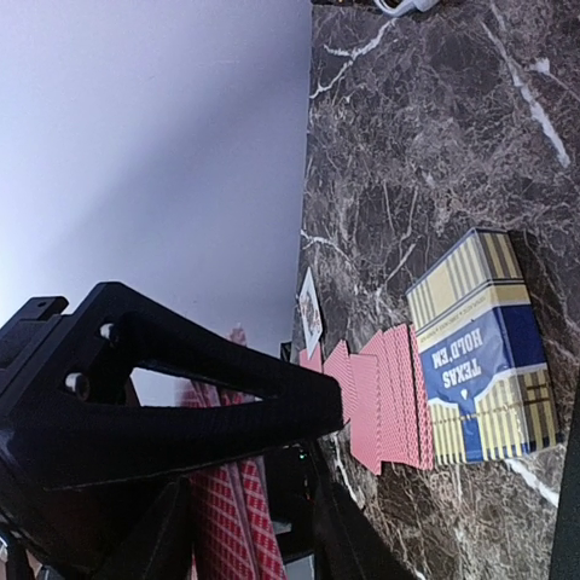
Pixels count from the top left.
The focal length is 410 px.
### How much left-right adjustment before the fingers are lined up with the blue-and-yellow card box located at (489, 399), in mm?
Right 91 mm

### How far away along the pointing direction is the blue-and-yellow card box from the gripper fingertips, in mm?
45 mm

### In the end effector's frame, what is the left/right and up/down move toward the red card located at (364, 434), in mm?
Right 86 mm / down 144 mm

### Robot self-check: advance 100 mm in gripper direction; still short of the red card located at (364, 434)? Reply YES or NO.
YES

